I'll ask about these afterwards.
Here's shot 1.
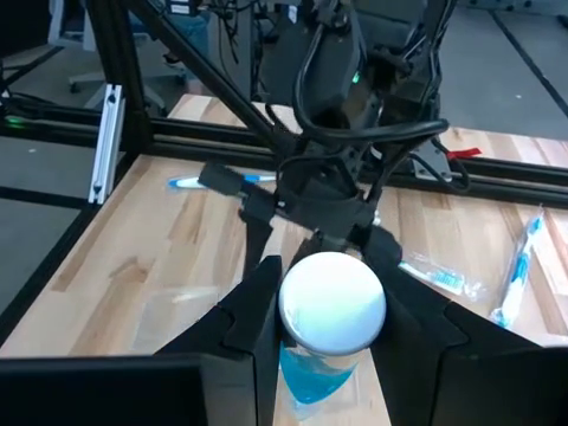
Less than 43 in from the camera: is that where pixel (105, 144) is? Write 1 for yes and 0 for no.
1
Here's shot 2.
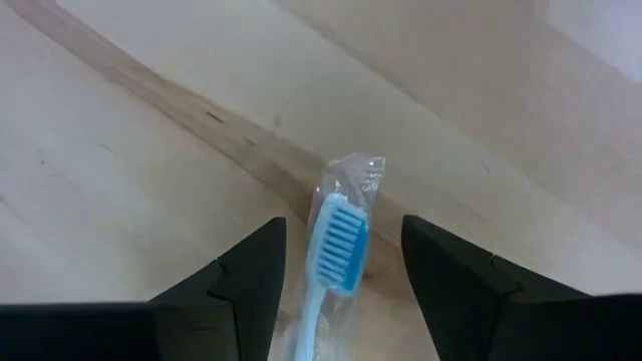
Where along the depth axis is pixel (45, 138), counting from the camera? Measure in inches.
It's 5 in away.
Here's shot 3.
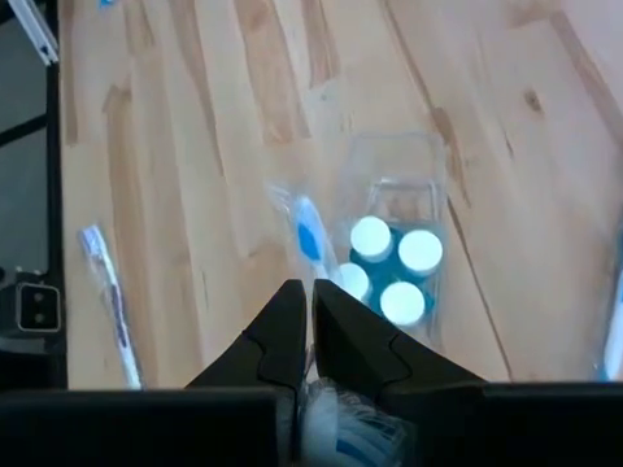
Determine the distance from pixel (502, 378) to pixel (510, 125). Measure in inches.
Approximately 7 in.
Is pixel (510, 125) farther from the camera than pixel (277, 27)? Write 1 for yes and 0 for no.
0
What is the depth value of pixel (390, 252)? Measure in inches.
10 in from the camera.
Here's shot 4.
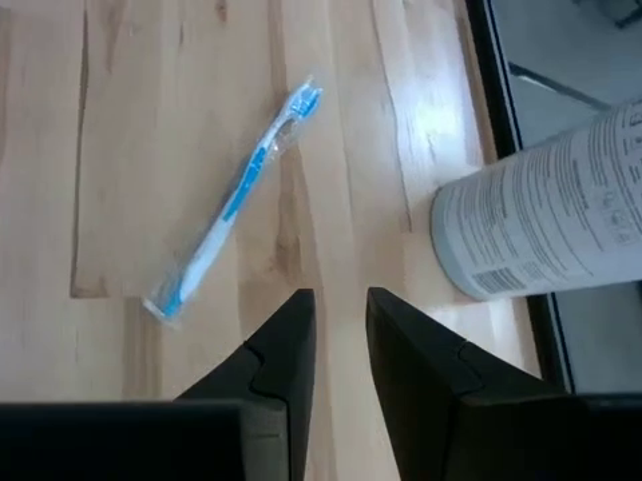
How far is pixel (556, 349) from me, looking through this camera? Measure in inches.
Looks like 15 in.
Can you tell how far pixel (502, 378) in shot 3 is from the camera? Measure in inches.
Looks like 12 in.
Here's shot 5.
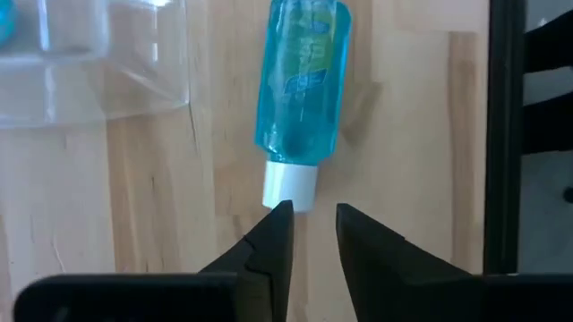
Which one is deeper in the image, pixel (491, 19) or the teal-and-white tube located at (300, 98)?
Pixel (491, 19) is the farther one.
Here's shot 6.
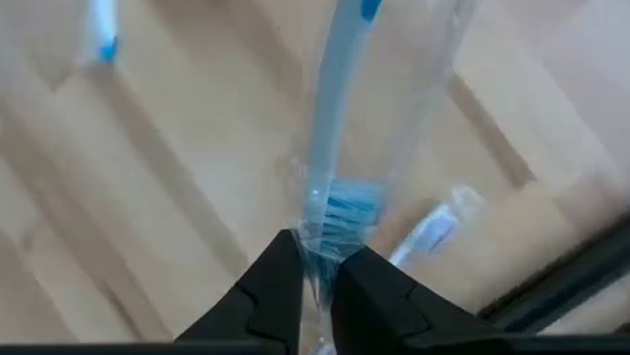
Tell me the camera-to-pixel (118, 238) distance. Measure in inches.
I'd say 11 in.
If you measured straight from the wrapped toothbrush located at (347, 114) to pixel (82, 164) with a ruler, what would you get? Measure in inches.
About 7 in, straight-line.
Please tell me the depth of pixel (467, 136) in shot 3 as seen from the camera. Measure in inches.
Its depth is about 13 in.
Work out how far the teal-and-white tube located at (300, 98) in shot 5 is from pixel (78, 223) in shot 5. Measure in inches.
Just about 4 in.
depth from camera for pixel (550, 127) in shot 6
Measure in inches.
11 in or so.
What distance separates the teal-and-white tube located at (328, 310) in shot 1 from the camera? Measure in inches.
Maybe 3 in.
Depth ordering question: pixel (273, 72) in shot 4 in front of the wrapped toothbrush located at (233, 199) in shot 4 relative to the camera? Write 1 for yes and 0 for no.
0
